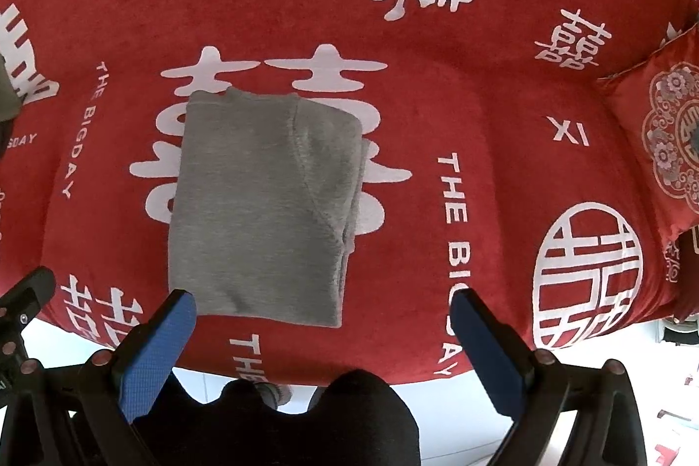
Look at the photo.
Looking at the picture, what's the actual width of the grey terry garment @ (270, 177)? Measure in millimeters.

I'd estimate 211 millimeters.

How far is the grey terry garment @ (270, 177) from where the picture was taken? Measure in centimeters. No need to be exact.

Roughly 33 centimeters.

